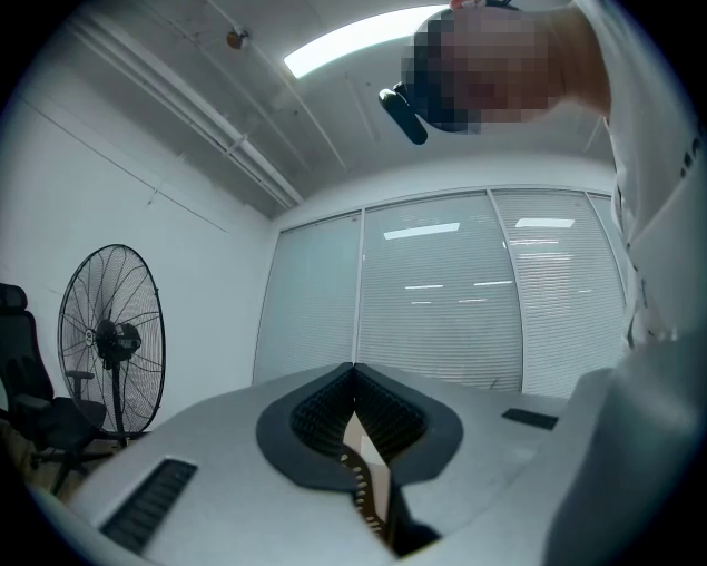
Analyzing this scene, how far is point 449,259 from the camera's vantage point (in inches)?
42.29

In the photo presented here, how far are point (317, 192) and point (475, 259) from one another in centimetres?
182.1

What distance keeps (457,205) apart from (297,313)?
1.627 meters

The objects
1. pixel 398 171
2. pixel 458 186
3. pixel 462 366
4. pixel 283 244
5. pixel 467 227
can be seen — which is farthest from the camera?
pixel 283 244

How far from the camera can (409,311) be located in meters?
1.079

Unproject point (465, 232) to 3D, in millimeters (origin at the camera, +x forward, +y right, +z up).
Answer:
(1075, 828, 372)

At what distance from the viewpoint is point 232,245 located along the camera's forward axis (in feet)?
5.107

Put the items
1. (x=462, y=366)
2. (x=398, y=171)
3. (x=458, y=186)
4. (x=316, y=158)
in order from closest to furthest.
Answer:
(x=462, y=366) → (x=458, y=186) → (x=398, y=171) → (x=316, y=158)

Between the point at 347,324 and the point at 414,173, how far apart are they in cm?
152.9

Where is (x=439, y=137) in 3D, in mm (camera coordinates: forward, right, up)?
(1453, 994, 1689)

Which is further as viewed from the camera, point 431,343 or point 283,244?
point 283,244

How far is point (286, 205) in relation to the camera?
196.1 centimetres

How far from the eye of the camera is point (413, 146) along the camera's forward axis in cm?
154.2

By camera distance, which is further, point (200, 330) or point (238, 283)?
point (238, 283)

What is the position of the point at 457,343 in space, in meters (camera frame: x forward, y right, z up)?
(0.899, 0.629, -0.372)

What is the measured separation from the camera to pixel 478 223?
1052 mm

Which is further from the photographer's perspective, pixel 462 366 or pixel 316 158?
pixel 316 158

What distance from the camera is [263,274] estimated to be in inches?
71.02

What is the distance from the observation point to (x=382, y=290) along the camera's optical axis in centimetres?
120.1

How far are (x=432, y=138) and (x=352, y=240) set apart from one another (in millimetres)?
1596

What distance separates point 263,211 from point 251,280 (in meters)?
0.972

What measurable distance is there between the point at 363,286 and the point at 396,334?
0.427 meters

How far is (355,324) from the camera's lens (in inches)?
46.54
